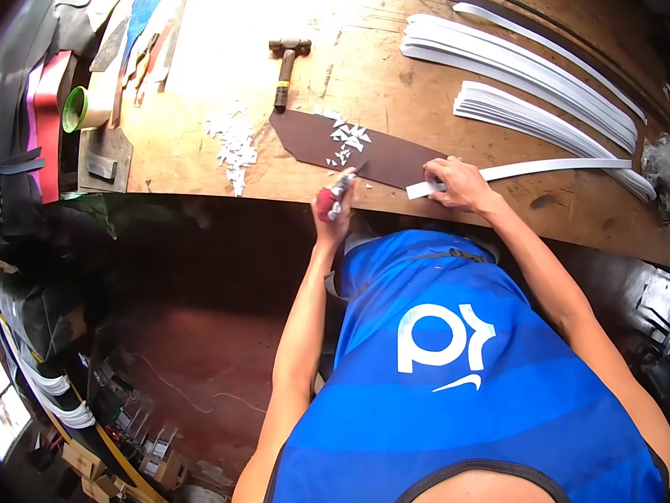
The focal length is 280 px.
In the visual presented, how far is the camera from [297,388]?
0.348 metres

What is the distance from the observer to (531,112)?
451 mm

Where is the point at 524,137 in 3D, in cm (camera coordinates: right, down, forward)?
(41.2, -25.7, 47.4)

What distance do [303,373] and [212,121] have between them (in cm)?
53.5

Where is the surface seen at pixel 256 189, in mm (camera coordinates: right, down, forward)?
(-168, -129, 565)

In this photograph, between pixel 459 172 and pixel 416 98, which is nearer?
pixel 459 172

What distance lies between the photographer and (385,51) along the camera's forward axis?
0.458 meters

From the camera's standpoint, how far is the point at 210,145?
1.784ft

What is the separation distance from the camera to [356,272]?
0.486 m

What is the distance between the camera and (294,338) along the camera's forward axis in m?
0.412

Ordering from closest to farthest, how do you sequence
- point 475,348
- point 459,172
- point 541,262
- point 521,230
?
point 475,348 → point 541,262 → point 521,230 → point 459,172

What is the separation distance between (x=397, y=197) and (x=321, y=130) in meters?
0.205

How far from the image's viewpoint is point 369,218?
1226 mm

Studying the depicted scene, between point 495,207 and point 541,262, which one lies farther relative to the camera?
point 495,207

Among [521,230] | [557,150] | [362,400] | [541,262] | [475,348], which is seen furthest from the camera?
[557,150]

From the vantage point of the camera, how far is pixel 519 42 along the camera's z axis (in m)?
0.401

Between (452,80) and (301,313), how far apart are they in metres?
0.538

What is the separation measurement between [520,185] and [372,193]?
34.1 centimetres

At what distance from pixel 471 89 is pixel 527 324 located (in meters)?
0.479

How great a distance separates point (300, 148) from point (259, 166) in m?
0.096

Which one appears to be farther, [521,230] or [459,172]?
[459,172]

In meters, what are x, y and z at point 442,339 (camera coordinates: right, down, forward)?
(0.105, 0.088, 0.253)

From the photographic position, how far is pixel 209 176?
22.31 inches
